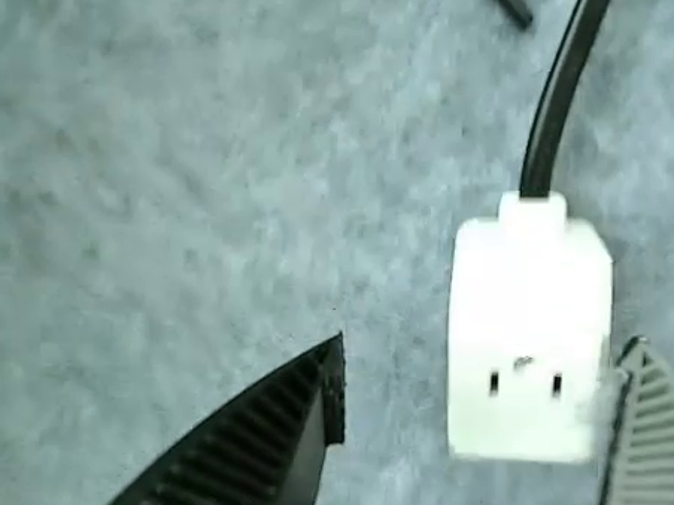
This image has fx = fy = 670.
Comparing how far the spot at pixel x=106, y=467 and the spot at pixel x=662, y=383 are from the camera, the nearer is the spot at pixel x=662, y=383.
From the camera's viewpoint, the farther of the spot at pixel x=230, y=225 and the white two-slot socket near x=531, y=337 is the spot at pixel x=230, y=225.
The direct distance between the spot at pixel x=106, y=467 and the white two-slot socket near x=531, y=337 works out to 0.12 metres.
Straight-line distance, the spot at pixel x=72, y=413 to the spot at pixel x=230, y=225: 0.07 metres.
The estimated distance from the spot at pixel x=263, y=166 to the spot at pixel x=15, y=76 is 0.05 metres.
From the lens, the spot at pixel x=263, y=166 is about 0.14 metres away.
In camera coordinates, the spot at pixel x=15, y=76 has a depth of 0.14 metres.
The range from the camera to the spot at pixel x=556, y=474 is 0.16 metres.
